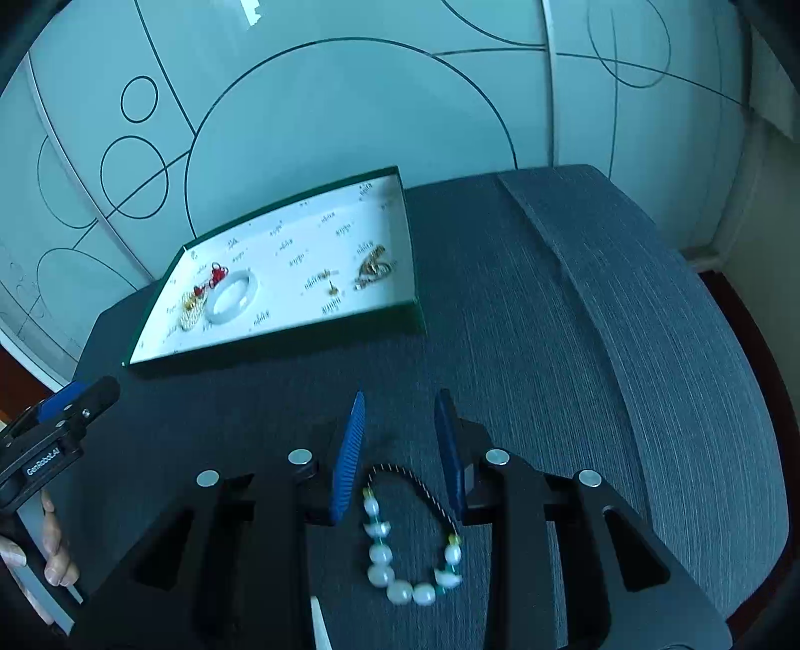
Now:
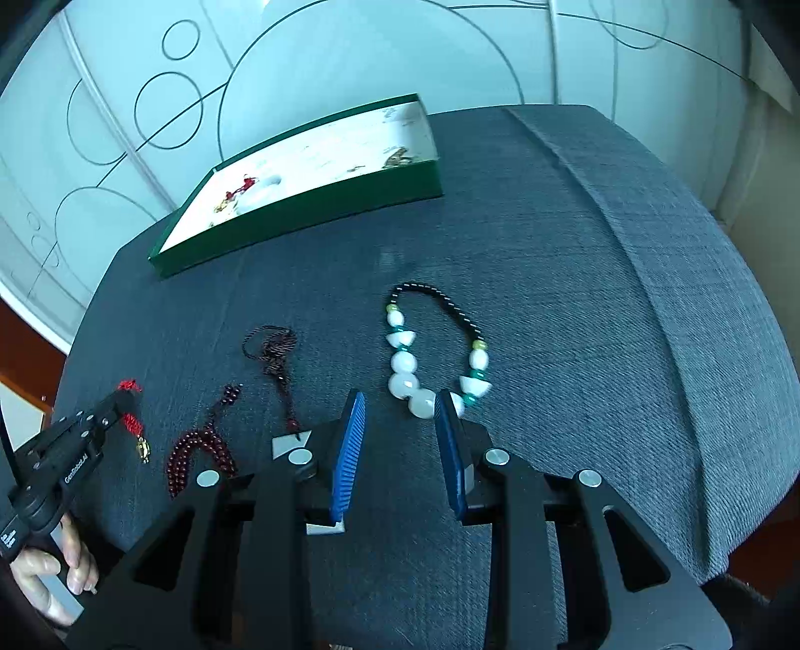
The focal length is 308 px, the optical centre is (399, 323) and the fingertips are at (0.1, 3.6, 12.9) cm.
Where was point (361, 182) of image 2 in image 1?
[337, 322]
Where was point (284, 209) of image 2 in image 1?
[252, 345]
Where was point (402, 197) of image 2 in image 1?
[381, 334]
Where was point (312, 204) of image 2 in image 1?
[285, 341]
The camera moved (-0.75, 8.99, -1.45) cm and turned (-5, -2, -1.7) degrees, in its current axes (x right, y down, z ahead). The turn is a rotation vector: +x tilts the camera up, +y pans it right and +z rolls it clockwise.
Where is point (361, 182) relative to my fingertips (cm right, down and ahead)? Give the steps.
Same point in image 1: (337, 322)
Lens distortion: too large to triangulate
Depth by eye ~ 21.8 cm
Right of the camera ~ -3.0 cm
Down from the camera ~ -10.8 cm
From the fingertips = (right, down, depth) - fingertips = (-3.0, -10.8, 21.8) - (0.1, 3.6, 12.9) = (-3.1, -14.4, 8.9) cm
Would closing now pinch that exact spot? no
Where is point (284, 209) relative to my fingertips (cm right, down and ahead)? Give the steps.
Same point in image 1: (252, 345)
Lens distortion: too large to triangulate
Depth by eye ~ 23.4 cm
Right of the camera ~ -9.7 cm
Down from the camera ~ -9.5 cm
From the fingertips = (right, down, depth) - fingertips = (-9.7, -9.5, 23.4) - (0.1, 3.6, 12.9) = (-9.8, -13.1, 10.5) cm
Would closing now pinch that exact spot? no
